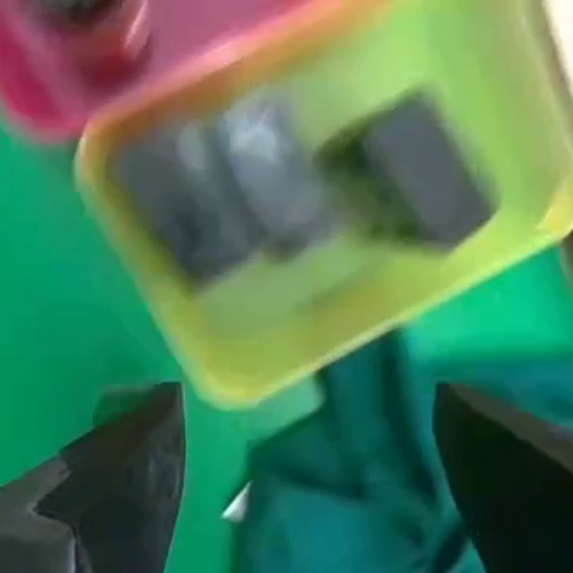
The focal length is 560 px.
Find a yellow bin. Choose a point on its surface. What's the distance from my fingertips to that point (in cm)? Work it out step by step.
Where the fingertips would meet: pixel (319, 408), depth ≈ 10.9 cm
Yellow bin: pixel (347, 54), depth ≈ 27.2 cm
Ahead = object depth - fingertip depth = 27.2 - 10.9 = 16.3 cm
Right of the fingertips ≈ 3.0 cm
Down from the fingertips ≈ -14.5 cm
Straight-line distance = √(ahead² + right² + down²) = √(16.3² + 3.0² + (-14.5)²) = 22.0 cm
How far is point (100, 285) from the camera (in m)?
0.284
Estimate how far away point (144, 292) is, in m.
0.287
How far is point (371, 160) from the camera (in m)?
0.205
